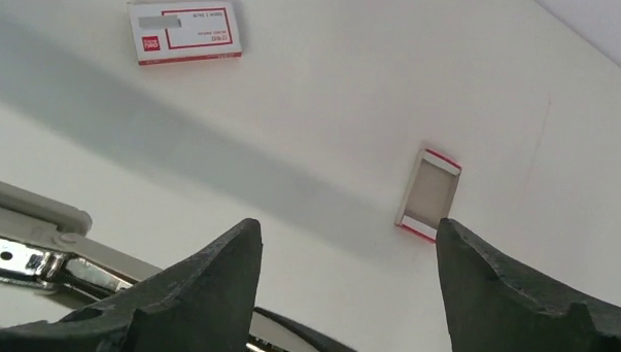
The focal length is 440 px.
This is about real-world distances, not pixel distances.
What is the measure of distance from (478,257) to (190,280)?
6.4 centimetres

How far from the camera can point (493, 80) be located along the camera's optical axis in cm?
39.4

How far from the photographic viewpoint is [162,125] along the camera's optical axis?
30.6 cm

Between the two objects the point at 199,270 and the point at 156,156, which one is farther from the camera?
the point at 156,156

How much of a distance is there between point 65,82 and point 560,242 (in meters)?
0.416

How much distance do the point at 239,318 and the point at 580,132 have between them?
0.423 metres

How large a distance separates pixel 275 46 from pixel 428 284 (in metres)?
0.220

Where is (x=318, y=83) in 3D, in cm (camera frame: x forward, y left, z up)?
(34.3, -0.7, 7.1)

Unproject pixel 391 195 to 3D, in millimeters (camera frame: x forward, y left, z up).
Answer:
(347, -65, -15)

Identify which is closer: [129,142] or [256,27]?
[129,142]

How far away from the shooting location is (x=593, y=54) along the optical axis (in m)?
0.438

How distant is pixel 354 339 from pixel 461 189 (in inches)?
5.95

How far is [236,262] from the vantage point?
116 millimetres

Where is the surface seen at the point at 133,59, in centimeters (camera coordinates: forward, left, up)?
(30.7, 11.7, 7.8)

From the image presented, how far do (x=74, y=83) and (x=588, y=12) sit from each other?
45.0 centimetres

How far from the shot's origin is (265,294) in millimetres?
308

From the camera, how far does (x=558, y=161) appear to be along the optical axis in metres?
0.403

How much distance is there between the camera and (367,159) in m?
0.346

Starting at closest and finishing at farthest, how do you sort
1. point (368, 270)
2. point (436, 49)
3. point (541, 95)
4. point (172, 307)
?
point (172, 307), point (368, 270), point (436, 49), point (541, 95)

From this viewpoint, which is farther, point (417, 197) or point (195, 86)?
point (417, 197)

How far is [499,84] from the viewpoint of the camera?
395mm

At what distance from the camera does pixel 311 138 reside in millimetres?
335

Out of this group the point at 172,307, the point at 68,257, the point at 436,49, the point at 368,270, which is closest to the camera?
the point at 172,307
